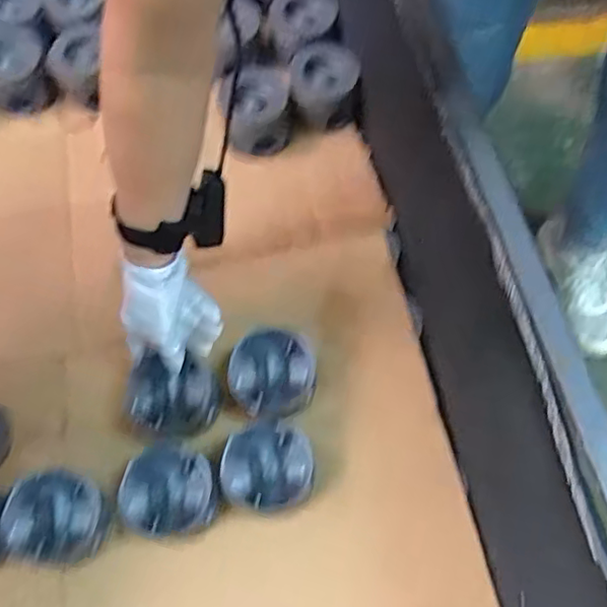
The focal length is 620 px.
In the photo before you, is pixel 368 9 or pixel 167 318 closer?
pixel 167 318

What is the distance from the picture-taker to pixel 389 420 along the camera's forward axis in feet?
2.26

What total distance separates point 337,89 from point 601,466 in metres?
0.58

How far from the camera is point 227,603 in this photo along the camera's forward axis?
2.024ft

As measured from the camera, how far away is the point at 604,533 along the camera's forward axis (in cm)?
36.1

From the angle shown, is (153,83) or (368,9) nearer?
(153,83)

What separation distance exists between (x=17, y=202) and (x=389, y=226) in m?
0.48

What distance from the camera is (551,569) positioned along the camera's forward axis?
50.1cm

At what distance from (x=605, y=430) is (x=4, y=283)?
68.5cm

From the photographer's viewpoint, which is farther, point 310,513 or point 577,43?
point 577,43

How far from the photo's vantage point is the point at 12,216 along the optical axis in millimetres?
809

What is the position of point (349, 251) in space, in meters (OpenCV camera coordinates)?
(0.057, -0.064, 0.770)

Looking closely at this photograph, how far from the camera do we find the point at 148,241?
0.55 metres

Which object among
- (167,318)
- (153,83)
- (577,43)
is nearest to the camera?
(153,83)

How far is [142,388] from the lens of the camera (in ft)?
2.11

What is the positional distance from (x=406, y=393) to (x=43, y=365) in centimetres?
41.6

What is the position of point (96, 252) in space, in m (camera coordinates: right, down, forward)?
(-0.260, -0.064, 0.785)

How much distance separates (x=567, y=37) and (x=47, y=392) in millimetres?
1211

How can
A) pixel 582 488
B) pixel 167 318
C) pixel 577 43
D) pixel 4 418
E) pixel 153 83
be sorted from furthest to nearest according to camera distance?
1. pixel 577 43
2. pixel 4 418
3. pixel 167 318
4. pixel 153 83
5. pixel 582 488

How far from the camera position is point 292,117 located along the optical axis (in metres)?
0.80

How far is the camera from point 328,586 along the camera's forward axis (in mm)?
626

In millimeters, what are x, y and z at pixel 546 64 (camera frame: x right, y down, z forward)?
(512, -503, 1315)

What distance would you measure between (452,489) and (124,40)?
0.53 m
